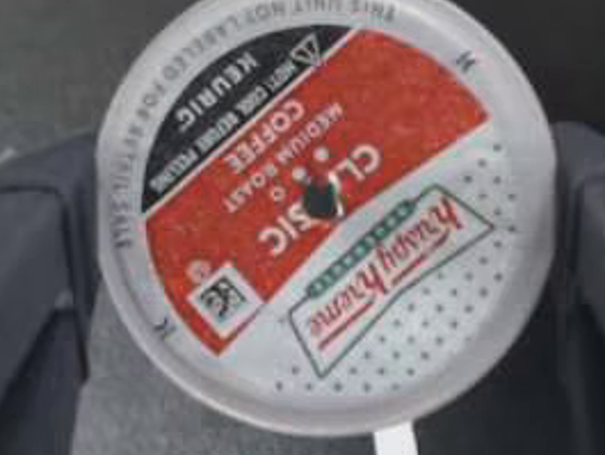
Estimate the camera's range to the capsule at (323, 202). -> 12.2 centimetres
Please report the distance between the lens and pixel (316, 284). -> 12.2 centimetres
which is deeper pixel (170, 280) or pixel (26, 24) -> pixel (26, 24)
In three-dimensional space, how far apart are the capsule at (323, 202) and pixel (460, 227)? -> 1.2 centimetres
